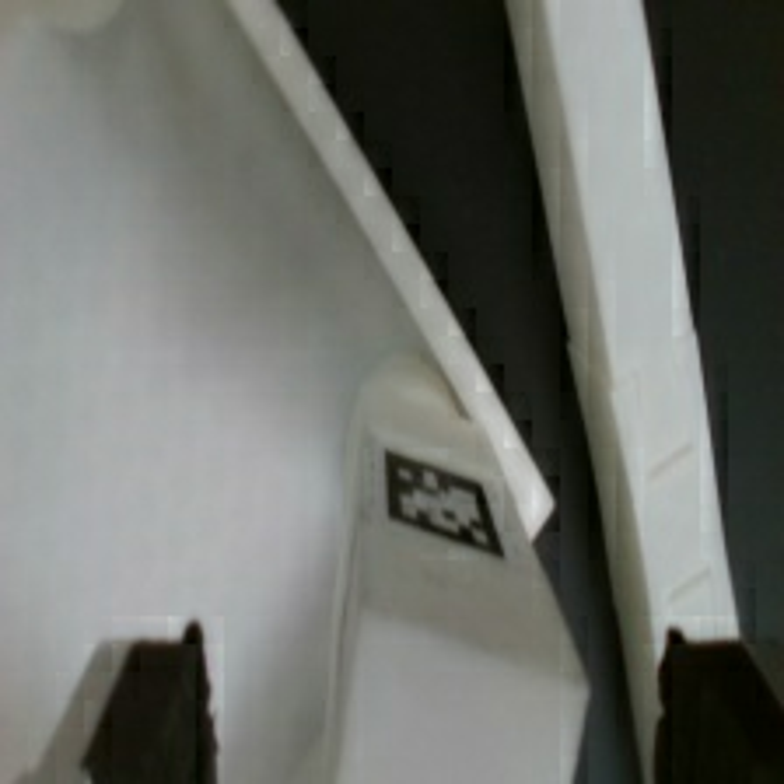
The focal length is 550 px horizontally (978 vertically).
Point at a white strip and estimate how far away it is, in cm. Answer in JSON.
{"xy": [614, 281], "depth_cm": 12.7}
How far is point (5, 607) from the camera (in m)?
0.159
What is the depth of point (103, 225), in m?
0.146
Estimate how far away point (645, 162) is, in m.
0.123
